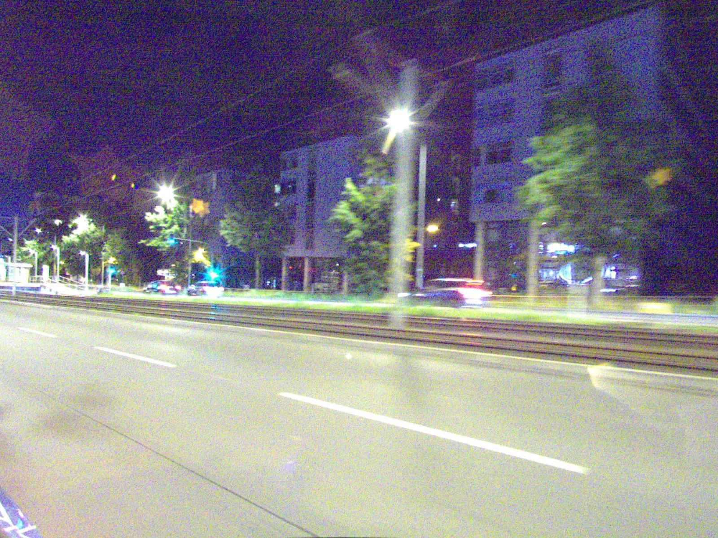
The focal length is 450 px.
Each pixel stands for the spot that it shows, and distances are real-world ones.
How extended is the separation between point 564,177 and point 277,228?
27.6m

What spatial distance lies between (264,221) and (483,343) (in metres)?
35.4

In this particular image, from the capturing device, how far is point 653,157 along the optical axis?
21.3 metres

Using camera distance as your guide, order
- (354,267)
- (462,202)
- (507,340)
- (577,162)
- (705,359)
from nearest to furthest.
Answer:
(705,359) → (507,340) → (577,162) → (354,267) → (462,202)

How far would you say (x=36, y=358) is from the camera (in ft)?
26.0

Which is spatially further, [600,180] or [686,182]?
[686,182]

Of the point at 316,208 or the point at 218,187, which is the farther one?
the point at 218,187

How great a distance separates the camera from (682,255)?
132 ft

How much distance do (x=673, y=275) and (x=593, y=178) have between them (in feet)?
84.4

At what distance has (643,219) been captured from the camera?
73.7 feet

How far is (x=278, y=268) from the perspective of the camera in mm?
77347

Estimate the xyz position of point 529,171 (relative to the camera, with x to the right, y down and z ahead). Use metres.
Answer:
(14.16, -7.91, 37.62)

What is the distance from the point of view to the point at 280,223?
4586 cm

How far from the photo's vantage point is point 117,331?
38.9 ft

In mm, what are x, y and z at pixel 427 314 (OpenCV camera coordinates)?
(2354, 1534, 15557)

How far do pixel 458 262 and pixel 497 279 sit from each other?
9.41m

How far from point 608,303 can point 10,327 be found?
2513cm

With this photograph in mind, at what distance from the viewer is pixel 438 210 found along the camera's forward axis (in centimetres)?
6588

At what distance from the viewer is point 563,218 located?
74.0 ft

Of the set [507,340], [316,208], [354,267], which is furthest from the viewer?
[316,208]

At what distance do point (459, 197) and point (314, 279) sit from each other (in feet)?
84.6

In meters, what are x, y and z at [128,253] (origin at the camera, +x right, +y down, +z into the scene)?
(-35.71, -2.27, 68.28)

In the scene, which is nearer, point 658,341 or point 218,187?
point 658,341
